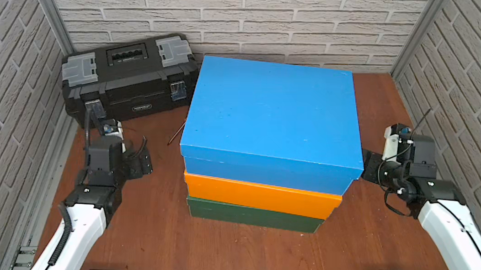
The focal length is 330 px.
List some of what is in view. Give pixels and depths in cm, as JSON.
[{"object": "blue shoebox", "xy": [232, 135], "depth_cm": 63.3}, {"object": "orange shoebox", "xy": [274, 198], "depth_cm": 68.2}, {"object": "green shoebox", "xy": [201, 209], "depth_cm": 81.3}, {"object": "black grey toolbox", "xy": [166, 67], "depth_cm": 100.2}]
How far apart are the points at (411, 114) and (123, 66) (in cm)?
99.9
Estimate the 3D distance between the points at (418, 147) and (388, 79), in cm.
68.5
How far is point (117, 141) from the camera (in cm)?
66.0
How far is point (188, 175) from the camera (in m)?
0.714
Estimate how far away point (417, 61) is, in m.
1.149
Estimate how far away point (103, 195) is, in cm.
59.7
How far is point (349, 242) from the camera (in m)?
0.854
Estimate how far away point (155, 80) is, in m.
0.989
